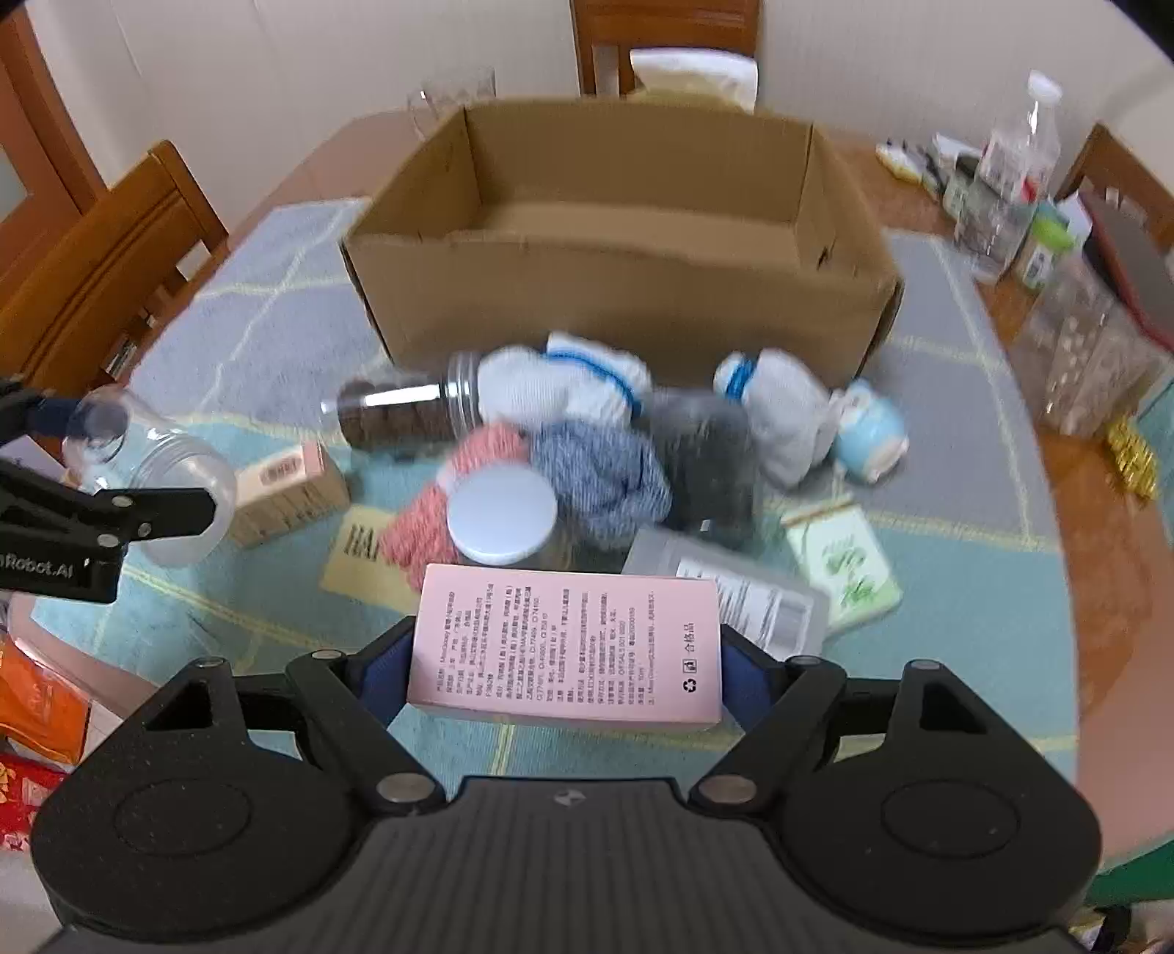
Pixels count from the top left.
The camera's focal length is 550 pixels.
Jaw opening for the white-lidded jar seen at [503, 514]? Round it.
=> 4 cm
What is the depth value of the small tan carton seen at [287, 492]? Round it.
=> 26 cm
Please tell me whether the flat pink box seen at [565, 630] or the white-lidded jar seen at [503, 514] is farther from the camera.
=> The white-lidded jar
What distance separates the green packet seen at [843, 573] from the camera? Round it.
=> 24 cm
